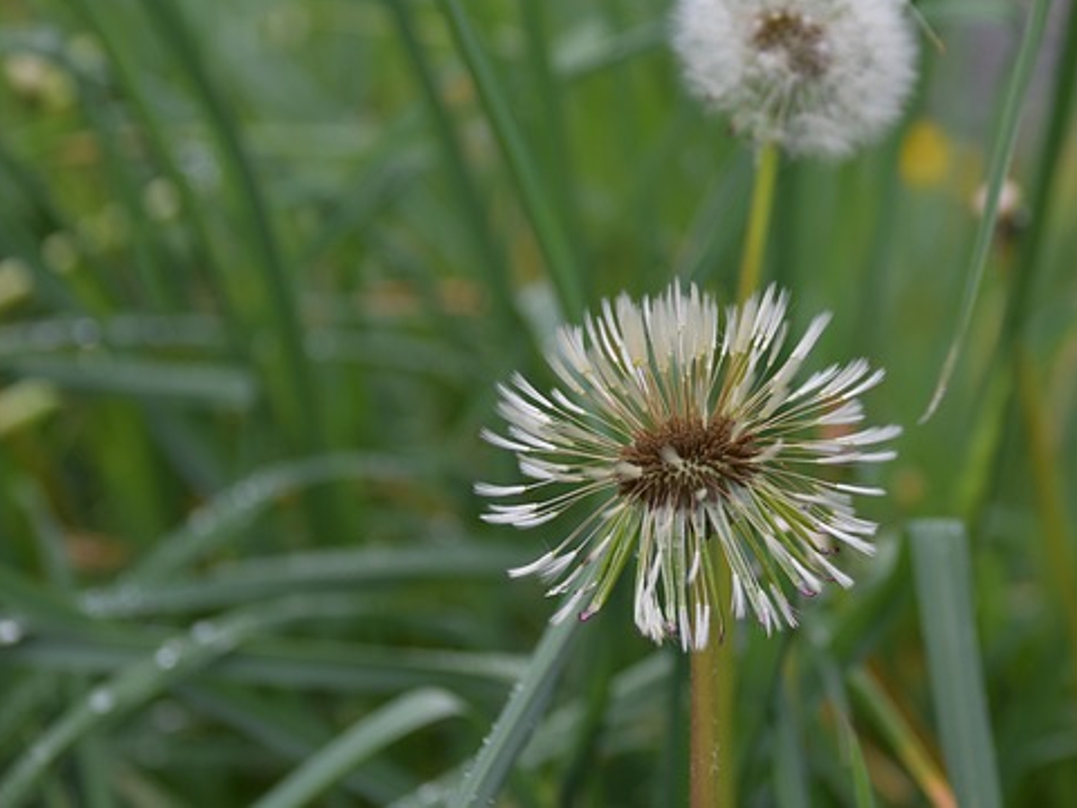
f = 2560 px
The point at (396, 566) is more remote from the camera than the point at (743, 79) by 10.7 cm.
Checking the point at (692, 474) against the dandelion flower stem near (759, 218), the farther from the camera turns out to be the dandelion flower stem near (759, 218).
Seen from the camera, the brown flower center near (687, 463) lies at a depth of 26.3 cm.
